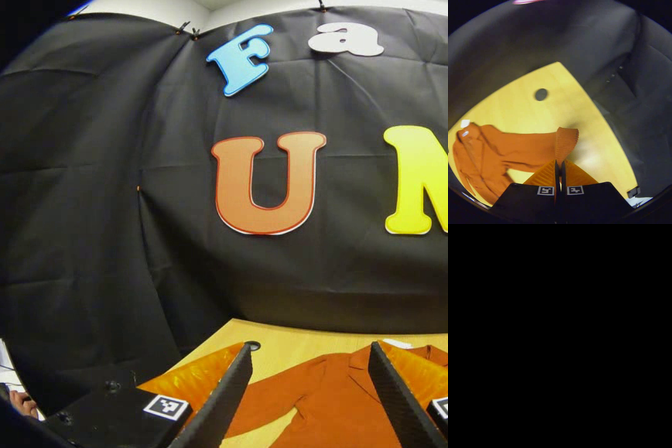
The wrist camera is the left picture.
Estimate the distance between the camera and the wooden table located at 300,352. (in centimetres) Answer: 49.8
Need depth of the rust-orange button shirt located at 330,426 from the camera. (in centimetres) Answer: 24.1
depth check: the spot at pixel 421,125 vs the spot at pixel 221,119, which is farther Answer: spot at pixel 221,119
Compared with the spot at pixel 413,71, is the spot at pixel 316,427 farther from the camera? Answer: no
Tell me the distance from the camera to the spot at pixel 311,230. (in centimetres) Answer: 53.2
